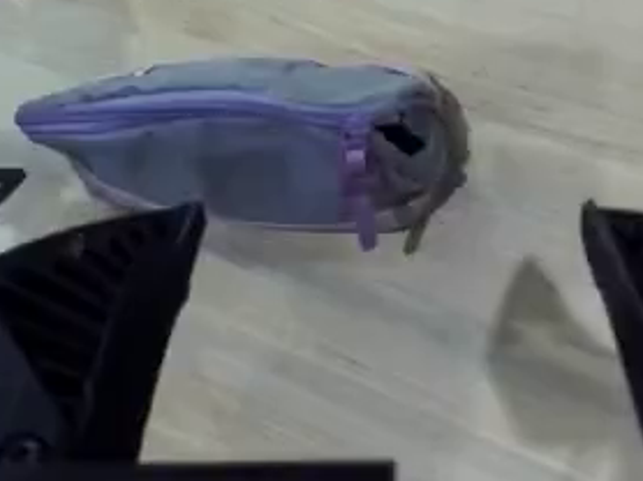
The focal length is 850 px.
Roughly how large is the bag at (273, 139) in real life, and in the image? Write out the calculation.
True span: about 21.5 cm
Edges: (36, 99), (460, 172)
Span in the image = sqrt((460 - 36)^2 + (172 - 99)^2) = 430 px
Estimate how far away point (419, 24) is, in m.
0.45
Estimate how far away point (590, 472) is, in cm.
38.4
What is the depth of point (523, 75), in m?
0.42
